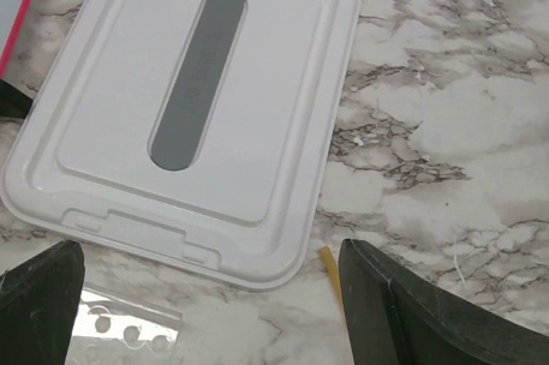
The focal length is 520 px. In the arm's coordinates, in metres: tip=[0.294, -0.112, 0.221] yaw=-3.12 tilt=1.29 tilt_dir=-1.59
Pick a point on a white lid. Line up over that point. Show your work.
White lid: at (168, 155)
Going straight down, the gripper lands at: (189, 342)
Offset right in the image ≈ -0.019 m
Offset up in the image ≈ 0.124 m
Image right, in the arm's axes = (cos(yaw), sin(yaw)) = (cos(-3.12), sin(-3.12)) = (-1.000, -0.022)
Image up, in the arm's axes = (-sin(yaw), cos(yaw)) = (0.022, -1.000)
Move = offset right * image right + offset up * image up = -0.019 * (-1.000, -0.022) + 0.124 * (0.022, -1.000) = (0.022, -0.124) m
Goal = tip + move = (0.294, -0.112) + (0.022, -0.124) = (0.316, -0.236) m
Distance to move = sqrt(0.022^2 + (-0.124)^2) = 0.126 m
Already lined up (within 0.02 m)? 0.126 >= 0.02, so no
